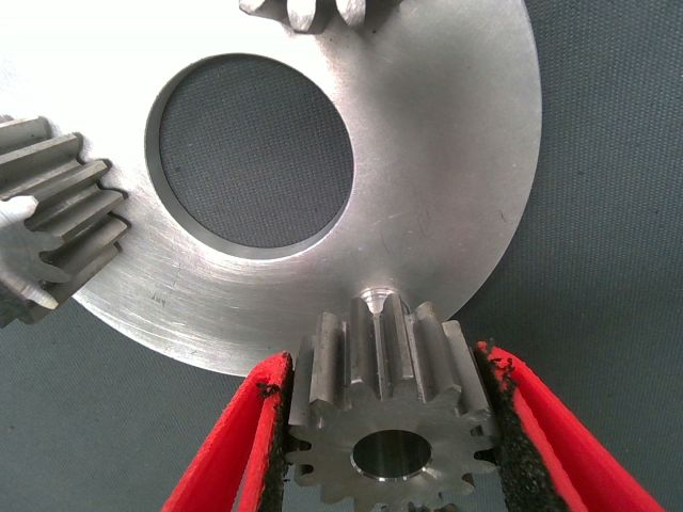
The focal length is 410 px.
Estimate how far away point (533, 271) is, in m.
0.12
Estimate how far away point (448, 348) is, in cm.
8.1
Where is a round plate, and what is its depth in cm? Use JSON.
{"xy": [449, 160], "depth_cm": 9.7}
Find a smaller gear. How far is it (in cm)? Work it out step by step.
Pixel: (390, 411)
Opposite edges: (292, 400), (488, 400)
Span in the image = 488 - 292 = 196 px
Actual span ~ 3.6 cm
Distance from the camera = focal length * actual span / span in the image = 410 * 3.6 / 196 = 7.5 cm
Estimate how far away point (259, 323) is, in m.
0.12
